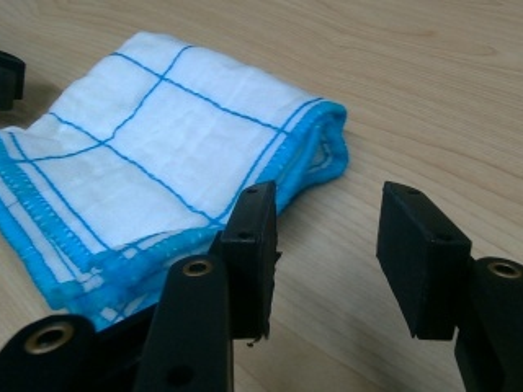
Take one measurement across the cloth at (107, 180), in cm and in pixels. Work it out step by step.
Real size ≈ 12.4 cm
Opposite edges: (12, 244), (268, 74)
Apparent size = √((268 − 12)² + (244 − 74)²) = 307 px
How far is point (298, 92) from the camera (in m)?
0.159
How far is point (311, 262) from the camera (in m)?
0.145
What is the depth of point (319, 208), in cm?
16.1
